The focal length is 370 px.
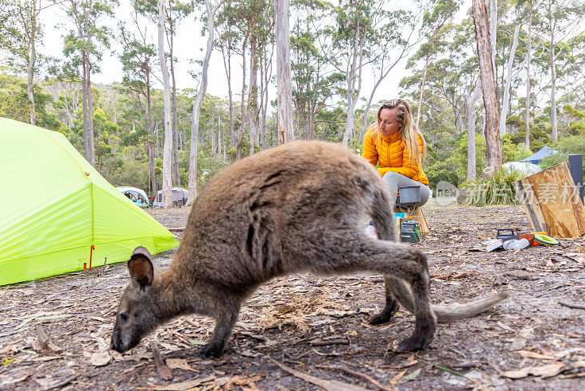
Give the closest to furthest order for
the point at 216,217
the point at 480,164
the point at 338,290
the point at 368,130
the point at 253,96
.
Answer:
1. the point at 216,217
2. the point at 338,290
3. the point at 368,130
4. the point at 480,164
5. the point at 253,96

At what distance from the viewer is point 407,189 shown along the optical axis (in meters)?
4.98

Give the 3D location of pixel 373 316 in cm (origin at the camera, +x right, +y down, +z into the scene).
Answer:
(60, 89, 269)

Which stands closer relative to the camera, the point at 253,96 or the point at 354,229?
the point at 354,229

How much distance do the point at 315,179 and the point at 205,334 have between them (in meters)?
1.56

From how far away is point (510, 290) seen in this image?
2994mm

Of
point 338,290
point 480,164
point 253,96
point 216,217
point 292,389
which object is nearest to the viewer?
point 292,389

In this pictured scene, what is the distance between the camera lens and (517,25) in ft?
94.8

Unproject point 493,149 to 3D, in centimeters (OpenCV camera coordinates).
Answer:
(710, -162, 1284)

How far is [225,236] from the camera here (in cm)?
223

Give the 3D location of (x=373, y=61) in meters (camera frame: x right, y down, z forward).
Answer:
(6.26, -10.35, 28.24)

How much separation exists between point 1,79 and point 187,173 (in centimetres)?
1785

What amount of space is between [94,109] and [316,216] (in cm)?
4404

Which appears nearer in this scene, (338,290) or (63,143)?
(338,290)

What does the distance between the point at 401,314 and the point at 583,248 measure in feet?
9.35

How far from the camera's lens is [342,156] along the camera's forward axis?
7.60 feet

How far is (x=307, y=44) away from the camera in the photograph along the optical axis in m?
28.7

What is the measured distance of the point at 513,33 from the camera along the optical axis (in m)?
29.7

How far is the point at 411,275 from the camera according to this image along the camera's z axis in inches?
79.8

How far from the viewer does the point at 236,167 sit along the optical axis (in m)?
2.44

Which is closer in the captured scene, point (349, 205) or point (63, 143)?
point (349, 205)

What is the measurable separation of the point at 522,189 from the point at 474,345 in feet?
12.0

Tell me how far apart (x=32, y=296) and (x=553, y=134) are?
126ft
